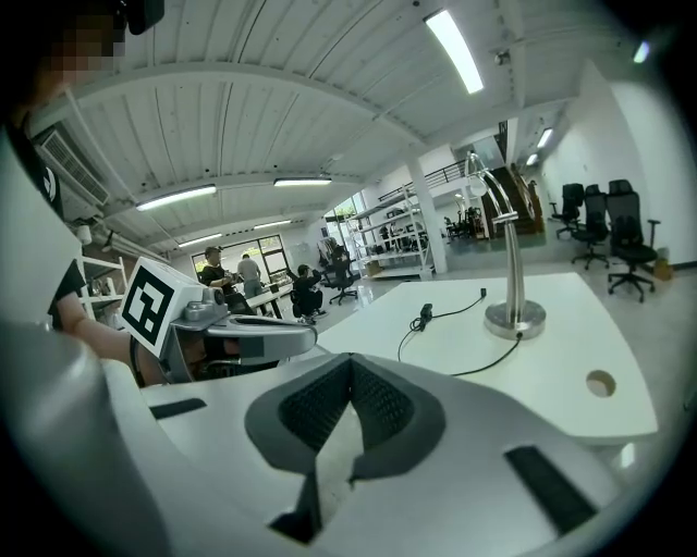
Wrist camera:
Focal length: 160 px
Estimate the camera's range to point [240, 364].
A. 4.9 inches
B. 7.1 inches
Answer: A
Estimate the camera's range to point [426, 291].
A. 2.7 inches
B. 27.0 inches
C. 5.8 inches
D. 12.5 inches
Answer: B
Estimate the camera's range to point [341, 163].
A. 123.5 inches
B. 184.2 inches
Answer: A
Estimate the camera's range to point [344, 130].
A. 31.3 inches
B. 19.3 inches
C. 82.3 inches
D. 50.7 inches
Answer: C
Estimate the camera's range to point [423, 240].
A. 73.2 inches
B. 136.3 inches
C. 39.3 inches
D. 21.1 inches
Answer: B
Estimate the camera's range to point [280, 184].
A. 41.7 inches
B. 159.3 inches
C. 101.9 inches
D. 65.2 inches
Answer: C
